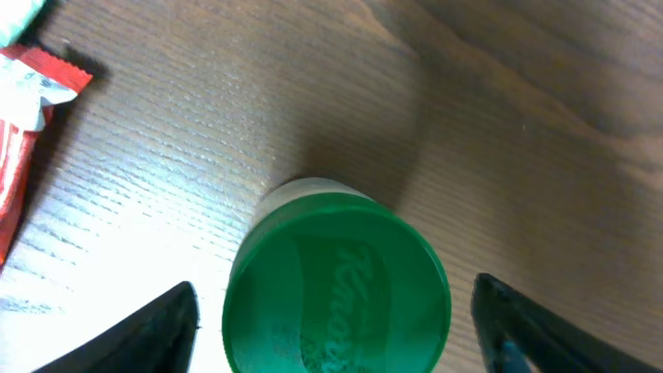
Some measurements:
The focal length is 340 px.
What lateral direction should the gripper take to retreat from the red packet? right
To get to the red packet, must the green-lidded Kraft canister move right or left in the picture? left
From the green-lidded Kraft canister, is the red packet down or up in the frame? up
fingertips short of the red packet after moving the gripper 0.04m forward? yes
